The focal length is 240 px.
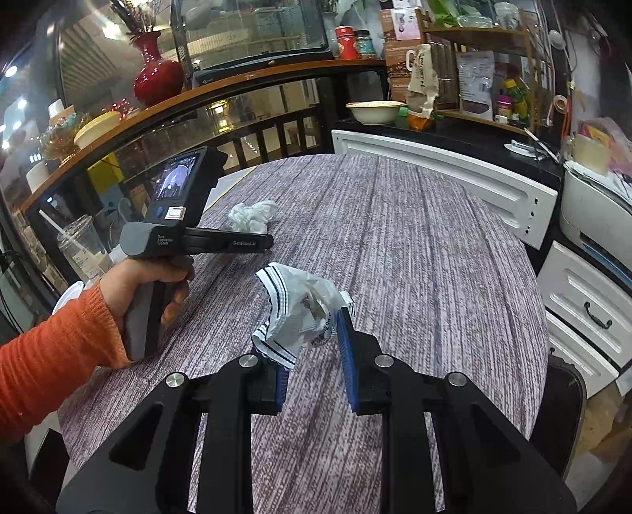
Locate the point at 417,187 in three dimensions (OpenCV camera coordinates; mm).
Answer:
(169, -115, 375)

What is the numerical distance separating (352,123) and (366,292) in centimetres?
71.2

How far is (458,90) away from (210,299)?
926 millimetres

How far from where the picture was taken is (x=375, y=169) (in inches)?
18.13

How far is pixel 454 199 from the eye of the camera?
12.99 inches

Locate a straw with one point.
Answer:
(52, 222)

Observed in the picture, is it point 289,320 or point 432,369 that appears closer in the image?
point 289,320

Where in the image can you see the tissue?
(253, 216)

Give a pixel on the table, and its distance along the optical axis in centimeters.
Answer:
[415, 257], 25.1 centimeters

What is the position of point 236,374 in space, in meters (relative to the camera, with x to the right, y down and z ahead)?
(-0.027, 0.039, 0.070)

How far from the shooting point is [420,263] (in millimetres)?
243

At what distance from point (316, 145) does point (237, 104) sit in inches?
23.28

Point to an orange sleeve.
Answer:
(47, 356)

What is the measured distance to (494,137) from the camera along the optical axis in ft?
1.530

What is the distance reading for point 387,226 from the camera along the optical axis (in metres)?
0.304

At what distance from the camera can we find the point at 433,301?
20.3 centimetres

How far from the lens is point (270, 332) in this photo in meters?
0.095

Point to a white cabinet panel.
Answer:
[456, 175]

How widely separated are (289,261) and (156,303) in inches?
6.22

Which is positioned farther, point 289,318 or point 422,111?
point 422,111

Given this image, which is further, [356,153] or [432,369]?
[356,153]

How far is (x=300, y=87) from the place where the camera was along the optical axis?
4.115 feet
